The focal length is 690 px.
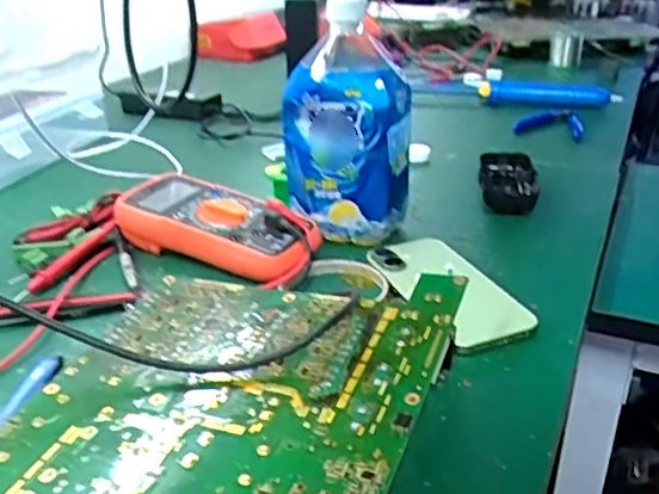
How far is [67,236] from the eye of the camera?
2.017 feet

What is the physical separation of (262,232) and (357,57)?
170mm

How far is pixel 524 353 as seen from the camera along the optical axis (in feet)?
1.495

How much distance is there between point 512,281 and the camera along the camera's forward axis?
21.03 inches

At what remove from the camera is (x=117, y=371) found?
38.2 centimetres

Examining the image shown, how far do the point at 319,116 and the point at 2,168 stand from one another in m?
0.383

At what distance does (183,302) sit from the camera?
0.433 meters

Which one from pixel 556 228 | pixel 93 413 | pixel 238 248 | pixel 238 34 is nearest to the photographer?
pixel 93 413

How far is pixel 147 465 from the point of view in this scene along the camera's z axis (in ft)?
1.042

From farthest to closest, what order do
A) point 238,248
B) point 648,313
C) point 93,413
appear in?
point 648,313 → point 238,248 → point 93,413

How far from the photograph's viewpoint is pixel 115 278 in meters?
0.568

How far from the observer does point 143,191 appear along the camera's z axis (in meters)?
0.621

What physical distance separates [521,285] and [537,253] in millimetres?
88

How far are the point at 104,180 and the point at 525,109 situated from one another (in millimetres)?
563

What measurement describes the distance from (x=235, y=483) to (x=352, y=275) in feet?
0.881

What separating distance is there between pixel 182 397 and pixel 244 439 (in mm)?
50

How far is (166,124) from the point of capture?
92.5 cm

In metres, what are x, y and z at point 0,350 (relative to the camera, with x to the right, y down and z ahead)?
(-0.233, 0.073, 0.493)

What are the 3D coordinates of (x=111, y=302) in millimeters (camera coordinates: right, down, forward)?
(-164, 42, 523)

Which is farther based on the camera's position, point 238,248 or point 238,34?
point 238,34

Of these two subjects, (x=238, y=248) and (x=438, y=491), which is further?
(x=238, y=248)

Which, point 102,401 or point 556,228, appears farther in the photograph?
point 556,228

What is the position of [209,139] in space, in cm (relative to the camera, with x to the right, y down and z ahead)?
(-15.1, -13.6, 87.6)
